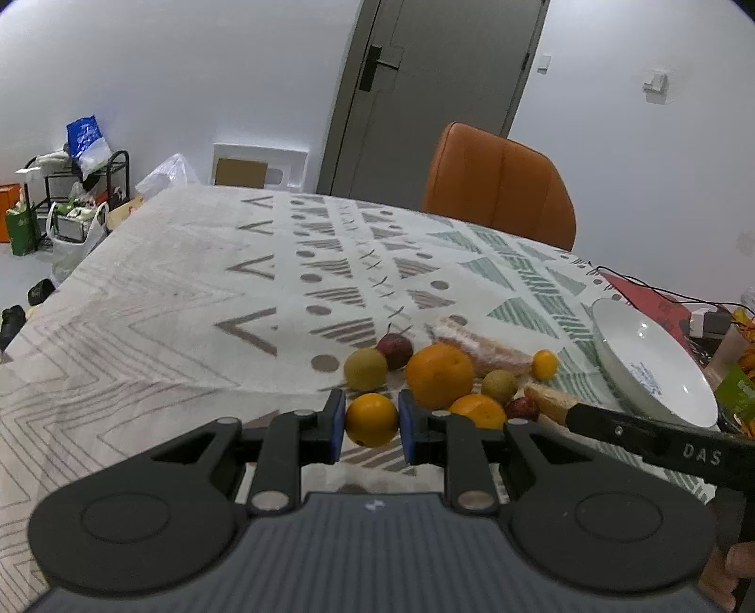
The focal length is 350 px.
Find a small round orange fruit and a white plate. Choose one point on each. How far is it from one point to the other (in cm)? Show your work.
Small round orange fruit: at (371, 416), depth ≈ 12.5 cm
White plate: at (638, 354), depth ≈ 32.7 cm
Difference across the image ≈ 31.3 cm
Depth difference = 32.7 - 12.5 = 20.2 cm
Distance = √(difference across the image² + depth difference²) = √(31.3² + 20.2²) = 37.3 cm
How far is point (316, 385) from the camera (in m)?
0.201
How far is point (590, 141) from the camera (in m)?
1.003
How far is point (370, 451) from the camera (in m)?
0.174
